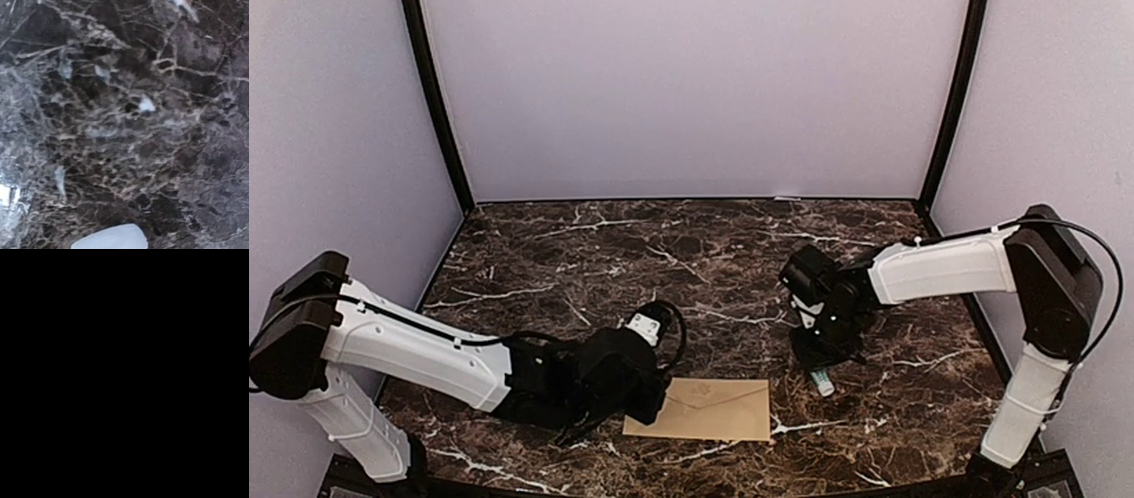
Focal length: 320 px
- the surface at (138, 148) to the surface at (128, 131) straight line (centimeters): 0.5
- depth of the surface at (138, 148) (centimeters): 8.6
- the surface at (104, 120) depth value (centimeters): 8.3
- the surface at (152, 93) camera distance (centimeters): 8.2
